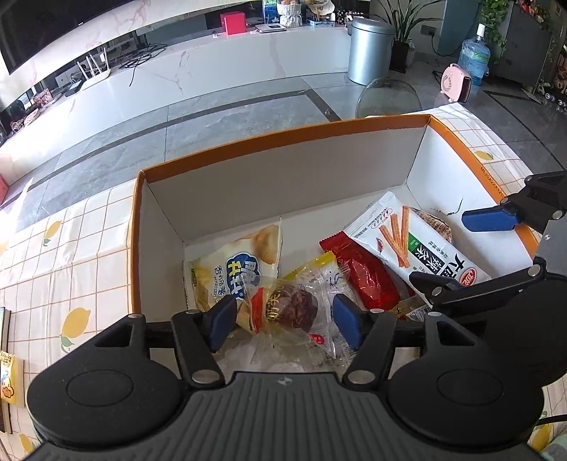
(1) What's the range from the camera to pixel (65, 262)?
[A] 57.1 cm [B] 39.4 cm [C] 27.2 cm
Solution: [C] 27.2 cm
(2) What is the depth value of pixel (429, 103)?
[A] 174.8 cm [B] 122.6 cm [C] 60.4 cm [D] 86.0 cm
Solution: [B] 122.6 cm
(3) At what distance from the camera does pixel (306, 175) appear?
[A] 8.8 cm [B] 25.2 cm [C] 14.9 cm
Solution: [B] 25.2 cm
(4) Give the depth of pixel (357, 51) relative to the camera.
[A] 116.1 cm [B] 408.9 cm [C] 217.9 cm [D] 61.9 cm
Solution: [A] 116.1 cm
(5) Taking 48 cm as the threshold, is pixel (428, 117) beyond it from the camera?
[A] No [B] Yes
Solution: [A] No
